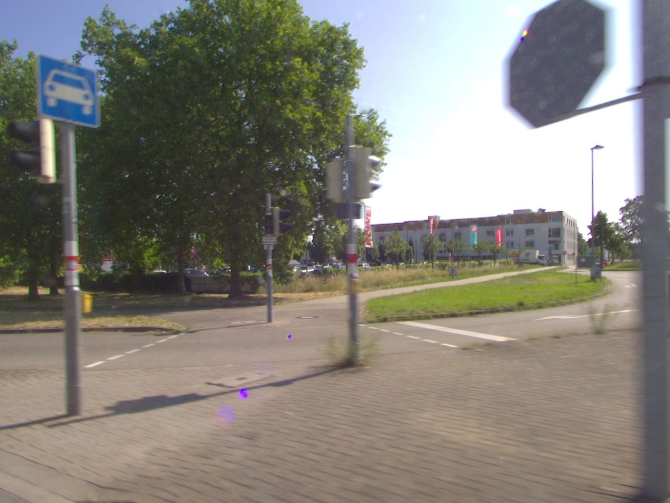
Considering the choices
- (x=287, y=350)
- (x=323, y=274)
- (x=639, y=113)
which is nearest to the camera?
(x=639, y=113)

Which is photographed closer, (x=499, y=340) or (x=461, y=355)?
(x=461, y=355)

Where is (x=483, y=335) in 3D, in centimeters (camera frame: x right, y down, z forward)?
(333, 181, 1052)

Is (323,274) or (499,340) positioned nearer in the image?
(499,340)

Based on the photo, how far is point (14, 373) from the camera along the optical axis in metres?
6.75

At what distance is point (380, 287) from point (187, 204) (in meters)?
15.4

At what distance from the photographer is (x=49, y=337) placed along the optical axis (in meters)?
10.9

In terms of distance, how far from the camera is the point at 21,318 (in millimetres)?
14524

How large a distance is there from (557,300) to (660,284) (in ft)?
54.4

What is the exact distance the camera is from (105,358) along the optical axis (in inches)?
328

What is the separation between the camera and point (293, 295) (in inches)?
1059

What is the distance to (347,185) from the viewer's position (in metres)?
7.08

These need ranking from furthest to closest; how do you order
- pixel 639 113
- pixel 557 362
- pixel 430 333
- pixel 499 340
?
pixel 430 333
pixel 499 340
pixel 557 362
pixel 639 113

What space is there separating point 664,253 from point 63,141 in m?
5.36

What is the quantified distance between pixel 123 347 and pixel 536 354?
25.6 ft

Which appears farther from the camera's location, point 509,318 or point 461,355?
point 509,318

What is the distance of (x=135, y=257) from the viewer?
39686 mm

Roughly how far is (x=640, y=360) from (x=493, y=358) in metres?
2.09

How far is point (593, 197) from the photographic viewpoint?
31178 millimetres

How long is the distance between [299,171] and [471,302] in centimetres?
1058

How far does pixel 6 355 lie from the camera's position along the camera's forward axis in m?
8.62

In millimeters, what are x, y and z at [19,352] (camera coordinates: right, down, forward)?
(-6075, 1872, 8971)

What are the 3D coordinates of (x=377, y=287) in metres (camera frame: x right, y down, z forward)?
(2.84, 2.32, 31.41)
